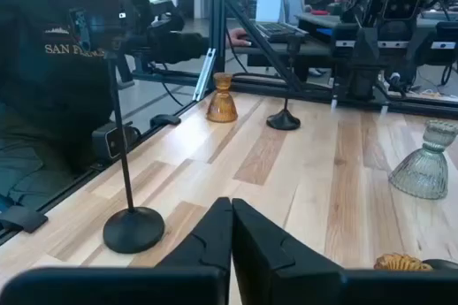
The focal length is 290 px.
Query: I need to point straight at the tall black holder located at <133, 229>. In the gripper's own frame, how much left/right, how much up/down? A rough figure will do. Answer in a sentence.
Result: It's 85 mm left and 121 mm down in the gripper's frame.
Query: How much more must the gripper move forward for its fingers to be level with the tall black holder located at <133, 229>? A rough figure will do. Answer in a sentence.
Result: The tall black holder located at <133, 229> lies ahead of the gripper tips, along the gripper axis, by 165 mm.
